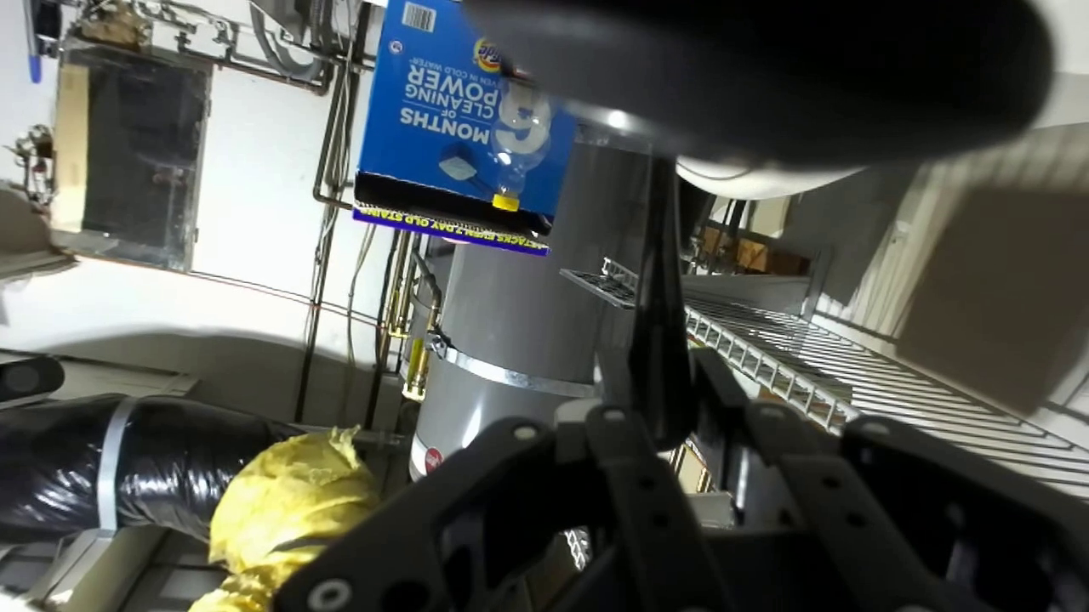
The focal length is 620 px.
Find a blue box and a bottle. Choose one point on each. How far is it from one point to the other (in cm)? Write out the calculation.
Blue box: at (470, 134), depth ≈ 89.0 cm
Bottle: at (520, 128), depth ≈ 90.1 cm
Gap across the image ≈ 7.1 cm
Depth gap = 90.1 - 89.0 = 1.1 cm
Distance = √(gap across the image² + depth gap²) = √(7.1² + 1.1²) = 7.2 cm
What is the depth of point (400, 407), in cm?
254.0
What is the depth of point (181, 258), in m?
2.336
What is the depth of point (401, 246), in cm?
239.7
